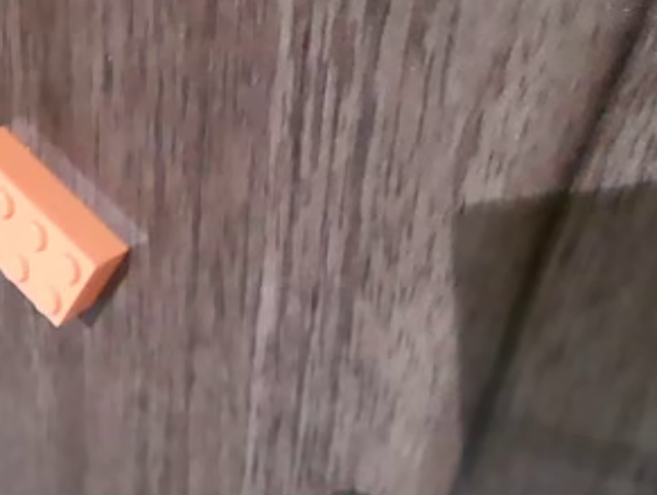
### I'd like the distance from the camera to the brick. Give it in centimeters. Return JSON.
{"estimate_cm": 13.0}

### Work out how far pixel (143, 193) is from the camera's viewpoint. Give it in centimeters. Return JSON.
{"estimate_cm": 13.2}

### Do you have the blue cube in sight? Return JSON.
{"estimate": false}

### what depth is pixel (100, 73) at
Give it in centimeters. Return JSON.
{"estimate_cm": 12.9}

